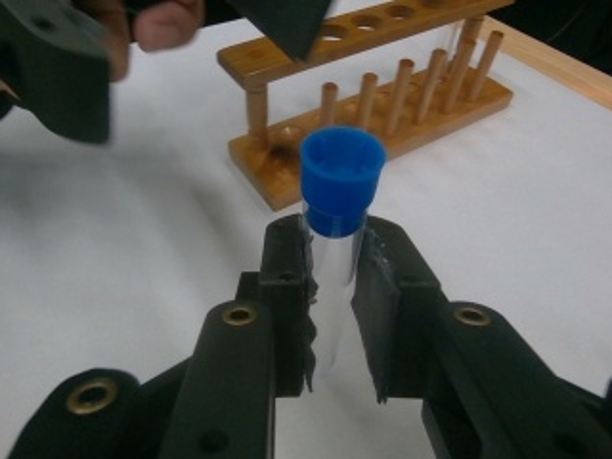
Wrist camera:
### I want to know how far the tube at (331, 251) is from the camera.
The camera is 7.8 cm from the tube at (331, 251).

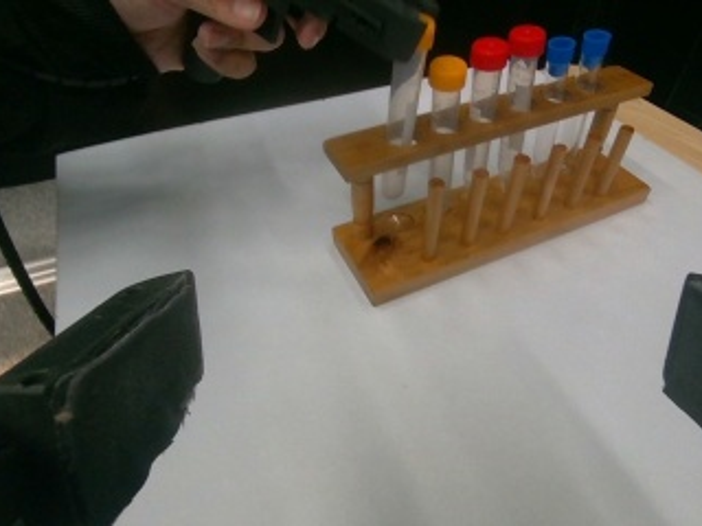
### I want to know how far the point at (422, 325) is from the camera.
The camera is 29.1 cm from the point at (422, 325).

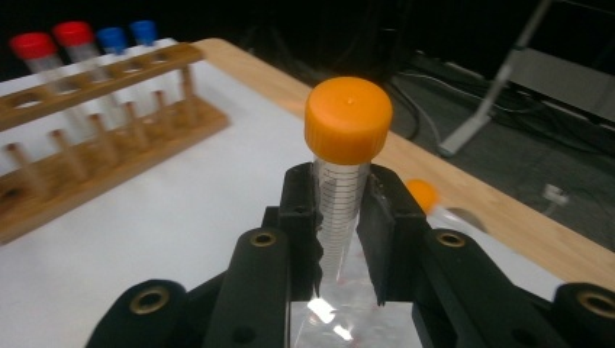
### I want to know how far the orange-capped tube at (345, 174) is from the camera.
The camera is 7.3 cm from the orange-capped tube at (345, 174).

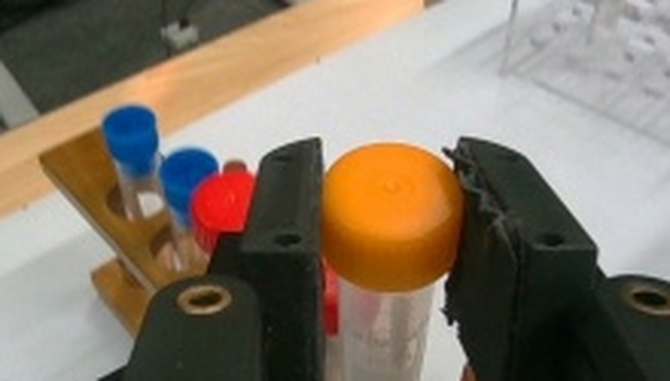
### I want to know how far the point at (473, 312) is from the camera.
The camera is 8.9 cm from the point at (473, 312).

